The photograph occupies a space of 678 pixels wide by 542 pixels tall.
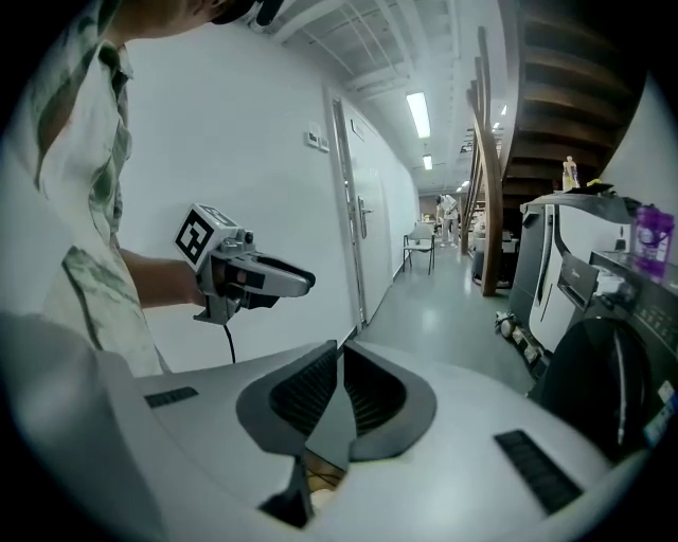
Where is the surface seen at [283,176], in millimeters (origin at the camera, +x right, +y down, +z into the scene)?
(-282, -445, 711)

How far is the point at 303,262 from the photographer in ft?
2.813

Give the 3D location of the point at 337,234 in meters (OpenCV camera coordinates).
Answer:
(-0.018, -0.219, 1.113)

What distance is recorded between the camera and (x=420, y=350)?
1.077m

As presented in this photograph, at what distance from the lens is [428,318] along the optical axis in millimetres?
1427

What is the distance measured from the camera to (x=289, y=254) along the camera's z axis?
776mm

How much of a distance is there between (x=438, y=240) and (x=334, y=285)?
144.76 inches

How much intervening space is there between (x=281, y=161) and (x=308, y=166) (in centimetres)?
20.2

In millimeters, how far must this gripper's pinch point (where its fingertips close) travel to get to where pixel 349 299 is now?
1187

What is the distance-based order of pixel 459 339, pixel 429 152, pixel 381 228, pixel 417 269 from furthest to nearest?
1. pixel 429 152
2. pixel 417 269
3. pixel 381 228
4. pixel 459 339

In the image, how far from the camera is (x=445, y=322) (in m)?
1.306

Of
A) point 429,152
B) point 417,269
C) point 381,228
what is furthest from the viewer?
point 429,152

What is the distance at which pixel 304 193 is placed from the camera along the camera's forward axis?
0.838 meters

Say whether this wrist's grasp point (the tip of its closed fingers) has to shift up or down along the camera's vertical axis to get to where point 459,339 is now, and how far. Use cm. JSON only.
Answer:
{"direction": "down", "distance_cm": 56.0}

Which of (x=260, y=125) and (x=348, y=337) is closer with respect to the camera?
(x=260, y=125)

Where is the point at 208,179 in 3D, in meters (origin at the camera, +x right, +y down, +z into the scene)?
(-0.477, -0.311, 0.437)

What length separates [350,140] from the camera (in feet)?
3.670

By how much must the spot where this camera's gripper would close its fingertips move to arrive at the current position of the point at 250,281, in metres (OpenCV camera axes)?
(-0.103, -0.033, 0.074)

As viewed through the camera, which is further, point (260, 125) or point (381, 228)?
point (381, 228)

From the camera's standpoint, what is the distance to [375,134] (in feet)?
5.513

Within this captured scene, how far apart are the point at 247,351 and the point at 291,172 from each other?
895 mm

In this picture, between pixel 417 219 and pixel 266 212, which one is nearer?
pixel 266 212

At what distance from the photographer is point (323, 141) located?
0.932 metres

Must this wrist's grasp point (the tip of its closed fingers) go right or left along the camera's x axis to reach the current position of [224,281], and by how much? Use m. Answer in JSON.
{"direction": "left", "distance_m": 0.142}

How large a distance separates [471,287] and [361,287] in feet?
5.344

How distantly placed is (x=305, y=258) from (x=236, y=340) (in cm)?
52.3

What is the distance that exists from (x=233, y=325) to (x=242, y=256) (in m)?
0.527
